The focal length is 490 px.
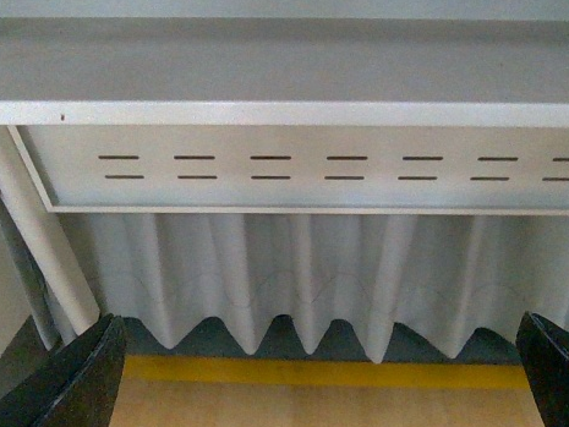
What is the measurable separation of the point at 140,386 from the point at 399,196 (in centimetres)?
52.4

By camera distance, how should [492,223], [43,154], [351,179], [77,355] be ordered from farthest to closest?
[492,223] > [351,179] > [43,154] > [77,355]

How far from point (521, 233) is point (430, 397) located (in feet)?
0.988

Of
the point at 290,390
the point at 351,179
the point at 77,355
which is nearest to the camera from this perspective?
the point at 77,355

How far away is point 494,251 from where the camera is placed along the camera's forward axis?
707 mm

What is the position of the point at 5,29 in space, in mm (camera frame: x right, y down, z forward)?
(-280, -184, 478)

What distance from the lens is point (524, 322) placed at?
0.102 m

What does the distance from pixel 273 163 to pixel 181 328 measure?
0.344m

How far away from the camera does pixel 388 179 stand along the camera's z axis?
0.582 metres

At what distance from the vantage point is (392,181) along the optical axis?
584 mm

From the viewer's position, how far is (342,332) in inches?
31.94

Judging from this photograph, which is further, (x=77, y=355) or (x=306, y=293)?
(x=306, y=293)

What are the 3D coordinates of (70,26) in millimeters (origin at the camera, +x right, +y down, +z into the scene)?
(-222, -194, 498)

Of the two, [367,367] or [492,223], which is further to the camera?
[367,367]

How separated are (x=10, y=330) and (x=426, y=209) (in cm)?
57.0

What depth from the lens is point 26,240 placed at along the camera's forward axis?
1.822 feet

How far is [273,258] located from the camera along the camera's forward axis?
73.2 centimetres

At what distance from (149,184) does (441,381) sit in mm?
579

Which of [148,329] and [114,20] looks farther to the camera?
[148,329]

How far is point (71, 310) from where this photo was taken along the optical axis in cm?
62.1

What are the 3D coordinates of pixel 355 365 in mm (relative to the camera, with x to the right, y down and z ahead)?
(116, 249, 803)

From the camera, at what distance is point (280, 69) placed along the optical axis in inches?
15.29

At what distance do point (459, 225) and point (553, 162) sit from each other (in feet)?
0.532
